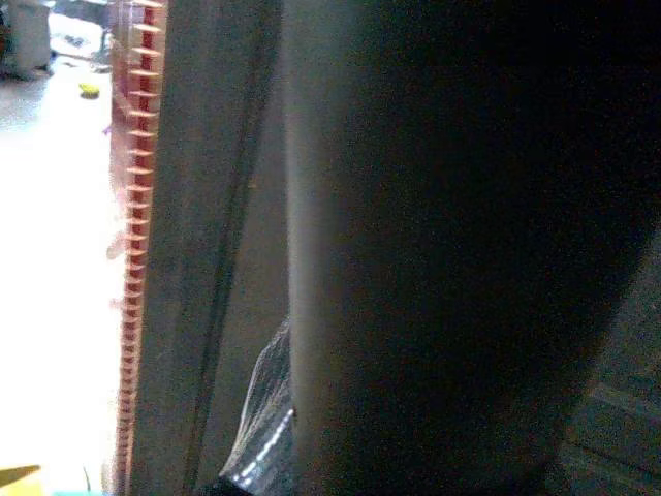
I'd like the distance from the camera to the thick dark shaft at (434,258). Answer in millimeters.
66 millimeters
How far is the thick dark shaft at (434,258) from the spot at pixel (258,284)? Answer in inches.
16.7 inches
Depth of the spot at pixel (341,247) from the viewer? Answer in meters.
0.068 meters
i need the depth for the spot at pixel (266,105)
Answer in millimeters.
386 millimeters
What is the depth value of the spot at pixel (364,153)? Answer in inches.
2.5 inches
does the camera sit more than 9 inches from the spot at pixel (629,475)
yes
